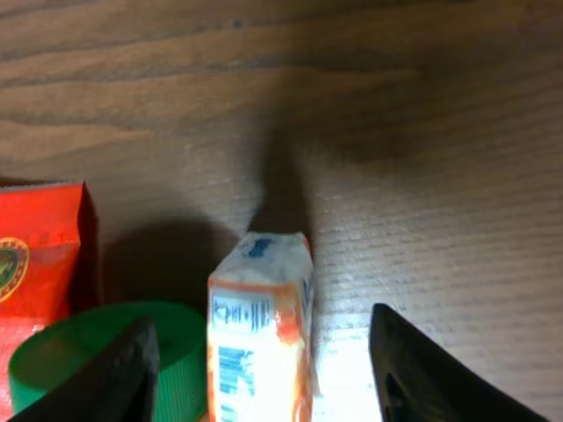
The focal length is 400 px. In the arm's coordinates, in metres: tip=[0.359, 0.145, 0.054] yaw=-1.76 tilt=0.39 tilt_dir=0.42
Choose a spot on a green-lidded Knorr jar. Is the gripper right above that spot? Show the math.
Green-lidded Knorr jar: at (49, 358)
Where the gripper would land: (263, 325)
Gap right in the picture ≈ -0.071 m
Gap up in the picture ≈ -0.021 m
Picture right, in the arm's axes = (cos(yaw), sin(yaw)) = (cos(-1.76), sin(-1.76)) = (-0.188, -0.982)
Picture up, in the arm's axes = (-sin(yaw), cos(yaw)) = (0.982, -0.188)
Move = gap right × picture right + gap up × picture up = -0.071 × (-0.188, -0.982) + (-0.021) × (0.982, -0.188) = (-0.007, 0.074) m
Target = tip + move = (0.359, 0.145) + (-0.007, 0.074) = (0.352, 0.219) m
Distance to move = √((-0.007)² + 0.074²) = 0.074 m
Lined up (within 0.02 m)? 0.074 ≥ 0.02, so no
